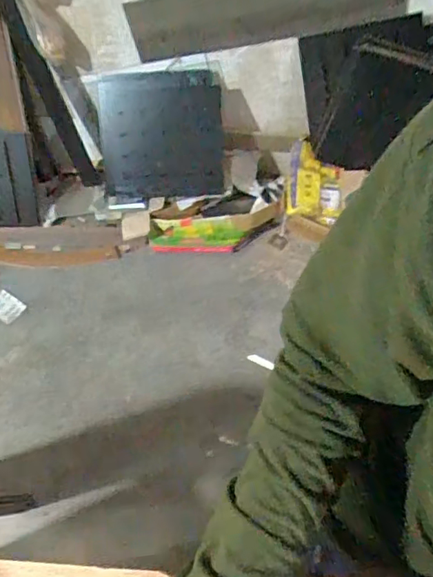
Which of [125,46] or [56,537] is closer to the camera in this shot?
[56,537]

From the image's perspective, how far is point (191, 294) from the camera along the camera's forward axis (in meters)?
1.574

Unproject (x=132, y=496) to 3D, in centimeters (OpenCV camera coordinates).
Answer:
(-20.6, 50.7, 125.9)

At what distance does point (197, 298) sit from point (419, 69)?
0.917 metres

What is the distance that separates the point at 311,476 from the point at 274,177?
4.601 feet

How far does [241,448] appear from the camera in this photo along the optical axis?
131.8cm

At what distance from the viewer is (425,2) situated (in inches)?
50.25

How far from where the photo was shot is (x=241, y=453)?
4.331 ft

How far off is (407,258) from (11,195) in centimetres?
161.2

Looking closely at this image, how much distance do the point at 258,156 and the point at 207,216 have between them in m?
0.251

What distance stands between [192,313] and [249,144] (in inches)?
23.09

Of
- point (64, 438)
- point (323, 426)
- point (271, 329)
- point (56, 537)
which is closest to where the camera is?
point (323, 426)

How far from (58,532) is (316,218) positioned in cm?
106.6

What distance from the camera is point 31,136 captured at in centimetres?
150.9

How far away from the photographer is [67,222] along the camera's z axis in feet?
5.441

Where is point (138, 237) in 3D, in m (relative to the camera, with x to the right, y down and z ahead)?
(-0.238, -0.155, 1.576)

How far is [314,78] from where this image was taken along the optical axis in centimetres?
150.1

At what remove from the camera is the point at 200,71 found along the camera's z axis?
1480mm

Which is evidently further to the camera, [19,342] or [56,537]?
[19,342]

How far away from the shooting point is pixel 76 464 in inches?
53.75

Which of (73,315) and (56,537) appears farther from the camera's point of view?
(73,315)

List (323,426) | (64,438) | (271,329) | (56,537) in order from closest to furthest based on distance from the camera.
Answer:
1. (323,426)
2. (56,537)
3. (64,438)
4. (271,329)

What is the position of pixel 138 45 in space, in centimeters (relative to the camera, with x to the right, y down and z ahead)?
(-21.8, -68.1, 145.8)
